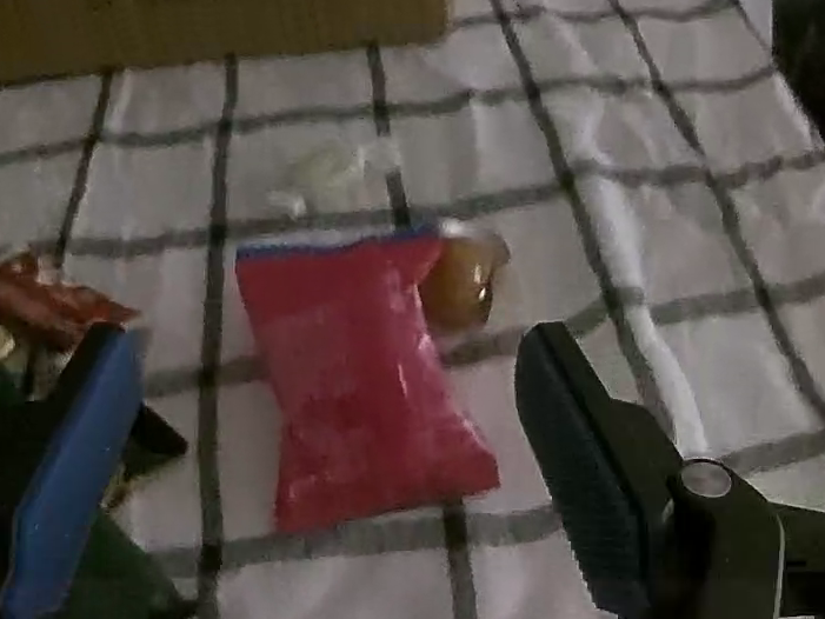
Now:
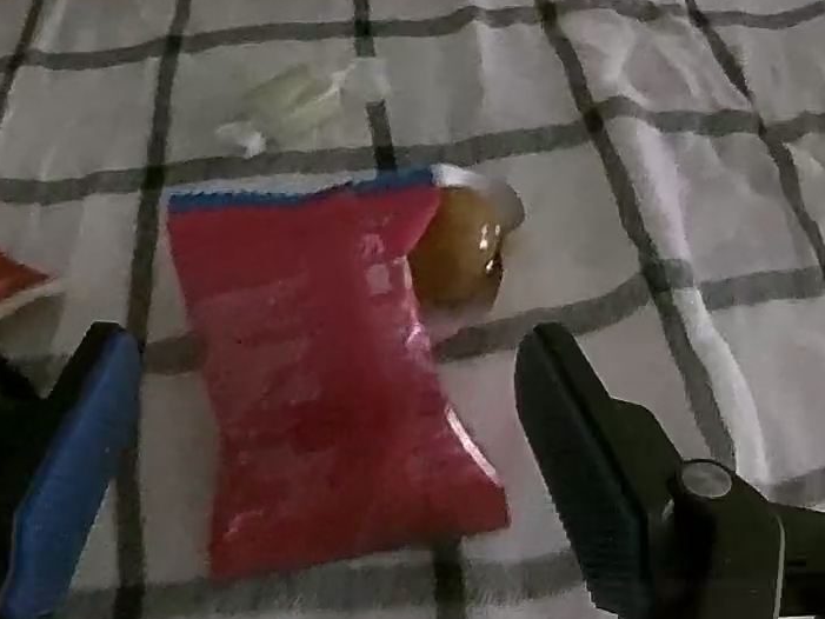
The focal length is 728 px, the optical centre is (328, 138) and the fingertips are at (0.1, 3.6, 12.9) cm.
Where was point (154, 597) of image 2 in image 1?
[230, 551]
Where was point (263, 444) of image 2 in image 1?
[312, 431]
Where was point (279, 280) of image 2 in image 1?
[322, 309]
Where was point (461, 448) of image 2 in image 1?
[462, 428]
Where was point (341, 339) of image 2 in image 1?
[370, 351]
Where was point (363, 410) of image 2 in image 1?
[386, 403]
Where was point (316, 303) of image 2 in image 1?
[350, 324]
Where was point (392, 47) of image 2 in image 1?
[404, 127]
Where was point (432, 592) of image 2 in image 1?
[443, 539]
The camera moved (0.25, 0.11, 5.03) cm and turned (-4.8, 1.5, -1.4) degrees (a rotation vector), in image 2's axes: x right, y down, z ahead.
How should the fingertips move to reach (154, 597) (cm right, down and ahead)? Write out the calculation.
Same point in image 1: (230, 551)
Lens distortion: too large to triangulate
Depth ≈ 11.6 cm
Right of the camera ≈ -3.3 cm
Down from the camera ≈ 8.8 cm
Offset = (right, down, depth) - fingertips = (-3.3, 8.8, 11.6) - (0.1, 3.6, 12.9) = (-3.4, 5.2, -1.3) cm
If I closed now, would that point be between the fingertips? no
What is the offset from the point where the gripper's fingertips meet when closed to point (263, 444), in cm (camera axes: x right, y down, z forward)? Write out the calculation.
Same point in image 1: (312, 431)
Lens distortion: large, but it mostly cancels out here
Corrected for the turn = (312, 431) rotated by (4.8, -1.5, 1.4) degrees = (287, 362)
Shift in y = 362 - 444 = -82 px
Pixels from centre = 362 - 138 = 224 px
Depth = (focal length · move down - pixels from centre · move ahead) / shift = (728 · 0.11 - 224 · 5.03) / (-82) = (80.08 - 1126.72) / (-82) = -1046.64 / (-82) = 12.8 cm
Right of the camera ≈ -1.2 cm
Down from the camera ≈ 5.8 cm
Offset = (right, down, depth) - fingertips = (-1.2, 5.8, 12.8) - (0.1, 3.6, 12.9) = (-1.3, 2.2, -0.1) cm
If I closed now, would that point be between the fingertips? no
